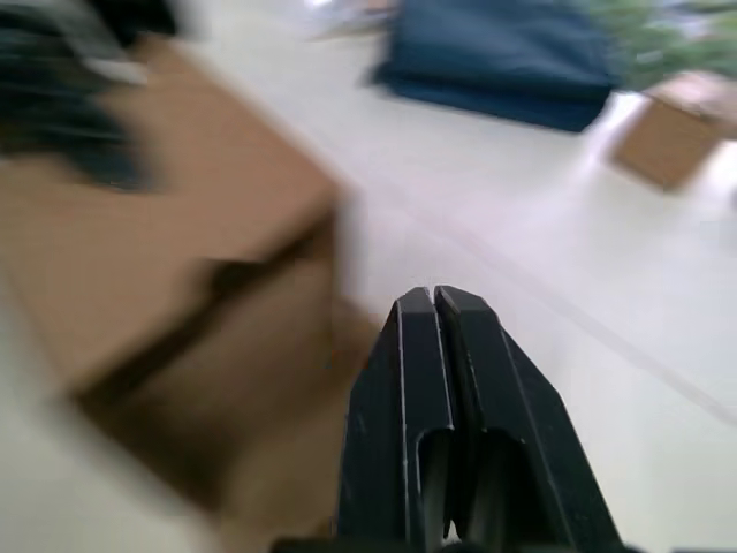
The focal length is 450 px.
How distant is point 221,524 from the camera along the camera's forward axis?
0.478 ft

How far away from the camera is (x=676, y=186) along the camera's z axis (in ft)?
1.13

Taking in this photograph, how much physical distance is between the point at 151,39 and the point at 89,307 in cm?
13.7

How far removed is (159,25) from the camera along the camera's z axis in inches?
7.69

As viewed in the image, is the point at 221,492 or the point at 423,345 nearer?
the point at 423,345

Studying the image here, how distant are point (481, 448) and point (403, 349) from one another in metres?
0.02

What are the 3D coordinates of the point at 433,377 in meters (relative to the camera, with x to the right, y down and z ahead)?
(0.010, 0.016, 0.067)

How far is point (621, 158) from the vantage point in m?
0.36

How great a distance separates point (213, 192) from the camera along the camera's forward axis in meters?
0.14

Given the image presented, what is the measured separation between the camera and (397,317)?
0.08 metres

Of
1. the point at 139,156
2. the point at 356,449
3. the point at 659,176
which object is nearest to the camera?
the point at 356,449

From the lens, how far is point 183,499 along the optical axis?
0.15 m

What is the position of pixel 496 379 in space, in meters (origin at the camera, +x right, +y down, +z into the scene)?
(0.019, 0.016, 0.066)

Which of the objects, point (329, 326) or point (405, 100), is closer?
point (329, 326)

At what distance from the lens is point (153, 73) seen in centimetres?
17.2

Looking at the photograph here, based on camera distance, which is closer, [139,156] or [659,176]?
[139,156]

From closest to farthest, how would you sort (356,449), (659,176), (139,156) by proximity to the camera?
(356,449) → (139,156) → (659,176)

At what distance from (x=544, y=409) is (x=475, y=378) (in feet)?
0.04

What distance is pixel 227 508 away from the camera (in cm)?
14.9

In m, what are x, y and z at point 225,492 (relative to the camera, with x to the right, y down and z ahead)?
(-0.049, 0.075, 0.152)

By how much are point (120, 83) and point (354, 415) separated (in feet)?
0.54
